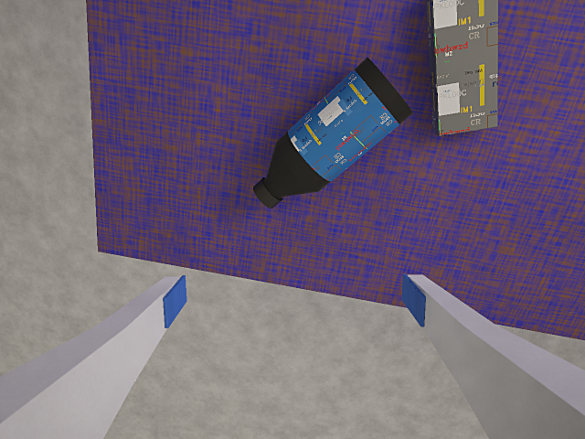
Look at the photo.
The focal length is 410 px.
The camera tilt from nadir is 23 deg.
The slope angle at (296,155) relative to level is 24 deg.
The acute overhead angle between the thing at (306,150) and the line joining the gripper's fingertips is 43 deg.
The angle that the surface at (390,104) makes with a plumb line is 75 deg.
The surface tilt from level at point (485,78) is 0 deg.
